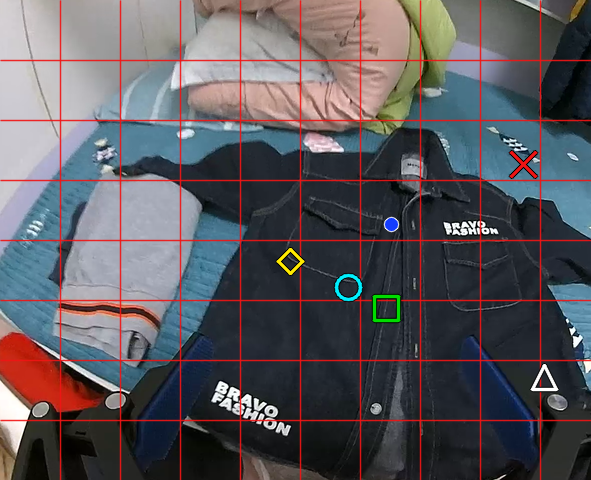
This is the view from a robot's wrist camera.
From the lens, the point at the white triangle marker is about 11.1 in away.
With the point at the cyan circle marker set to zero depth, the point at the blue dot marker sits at 2.6 in.
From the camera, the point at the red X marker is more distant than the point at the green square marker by 8.4 in.
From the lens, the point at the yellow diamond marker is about 16.4 in away.
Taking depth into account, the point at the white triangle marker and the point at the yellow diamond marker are 15.5 in apart.
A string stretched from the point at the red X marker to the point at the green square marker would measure 22.0 in.
